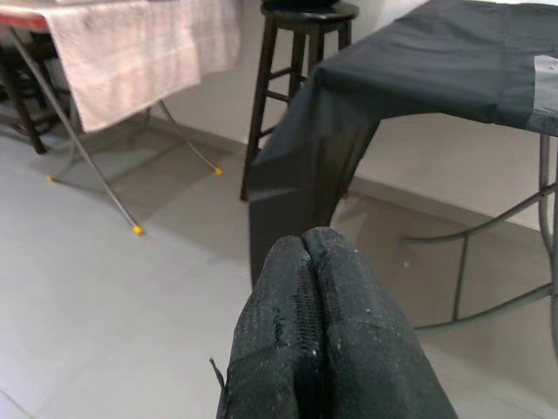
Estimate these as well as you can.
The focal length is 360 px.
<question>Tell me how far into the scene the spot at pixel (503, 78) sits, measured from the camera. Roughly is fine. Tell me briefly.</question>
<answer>I'd say 41 cm.</answer>
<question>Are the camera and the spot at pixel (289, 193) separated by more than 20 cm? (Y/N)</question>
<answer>Y</answer>
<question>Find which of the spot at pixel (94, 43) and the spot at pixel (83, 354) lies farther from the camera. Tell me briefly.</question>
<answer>The spot at pixel (83, 354) is further away.</answer>
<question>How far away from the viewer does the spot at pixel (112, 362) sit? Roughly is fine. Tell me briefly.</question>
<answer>The camera is 85 cm from the spot at pixel (112, 362).</answer>
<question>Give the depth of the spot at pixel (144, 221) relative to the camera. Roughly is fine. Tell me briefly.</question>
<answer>Somewhere near 121 cm.</answer>
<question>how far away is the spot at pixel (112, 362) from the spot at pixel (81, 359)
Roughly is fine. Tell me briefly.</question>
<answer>roughly 8 cm</answer>
